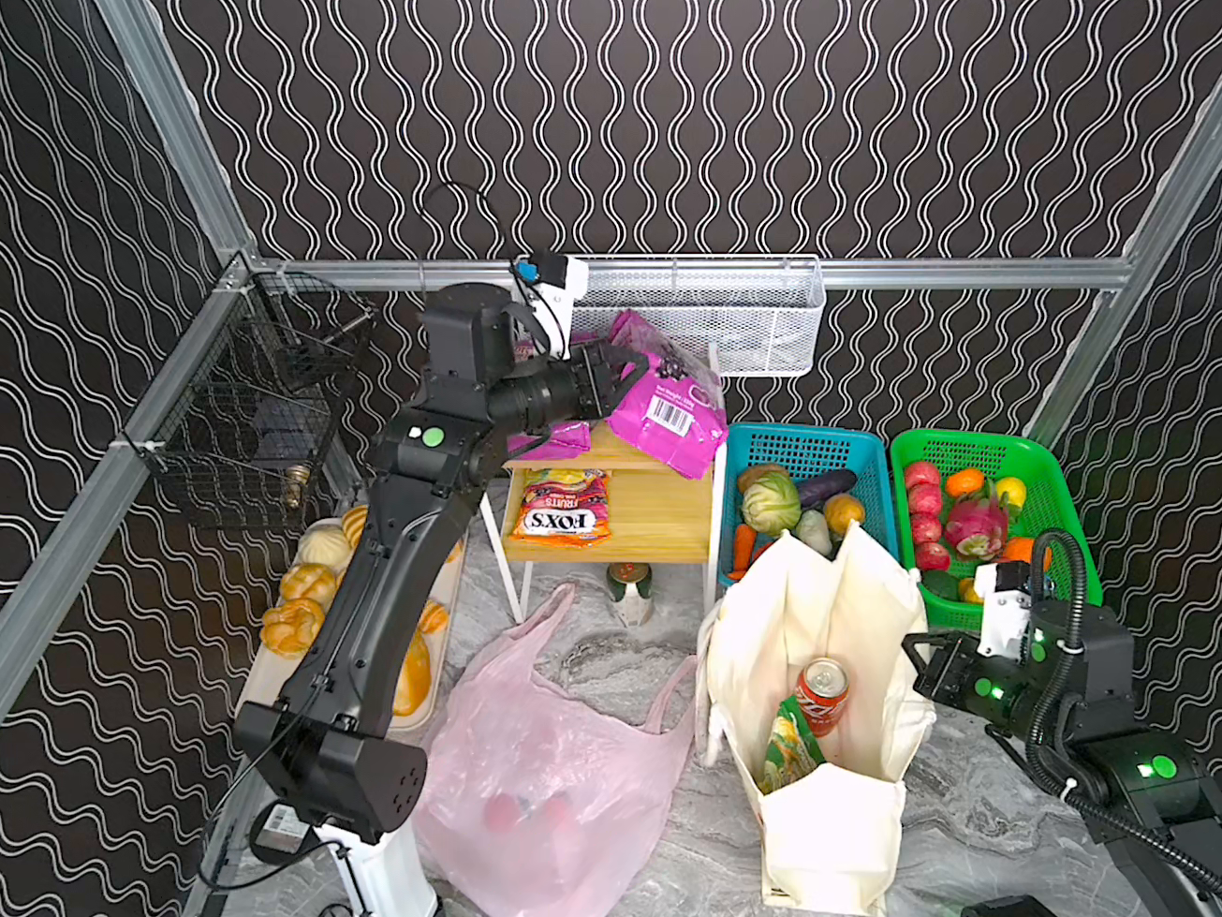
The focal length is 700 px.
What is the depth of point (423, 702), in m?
0.961
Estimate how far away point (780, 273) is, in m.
0.928
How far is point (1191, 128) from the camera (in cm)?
82.4
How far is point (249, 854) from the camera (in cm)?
83.4
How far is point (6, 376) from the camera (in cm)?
59.5
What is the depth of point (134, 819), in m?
0.763
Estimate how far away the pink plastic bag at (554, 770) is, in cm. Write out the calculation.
True size ≈ 29.9 cm
Edge pixels: (450, 712), (659, 829)
Size in the image = √((659 − 450)² + (829 − 712)²) = 240 px
Distance from the camera = focal length × true size ÷ size in the image = 700 × 29.9 ÷ 240 = 87.2 cm
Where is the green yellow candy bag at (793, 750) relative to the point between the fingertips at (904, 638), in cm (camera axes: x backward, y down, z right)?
-9.4, 14.3, -9.5
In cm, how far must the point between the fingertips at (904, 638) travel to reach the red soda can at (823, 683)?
15.8
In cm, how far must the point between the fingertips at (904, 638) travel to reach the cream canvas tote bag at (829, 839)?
21.7
